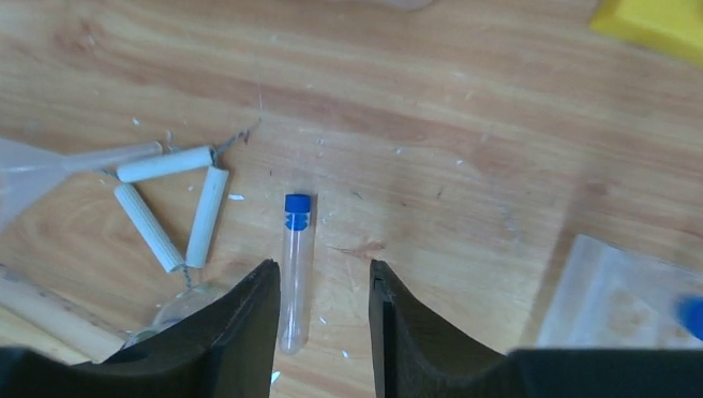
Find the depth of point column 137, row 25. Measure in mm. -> ~245 mm.
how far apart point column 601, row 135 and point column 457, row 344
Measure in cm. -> ~17.0 cm.
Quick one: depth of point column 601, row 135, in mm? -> ~211 mm.
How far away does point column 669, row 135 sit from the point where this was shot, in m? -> ~0.206 m.
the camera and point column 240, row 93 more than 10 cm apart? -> Yes.
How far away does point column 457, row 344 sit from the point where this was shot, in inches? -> ~3.2 in.
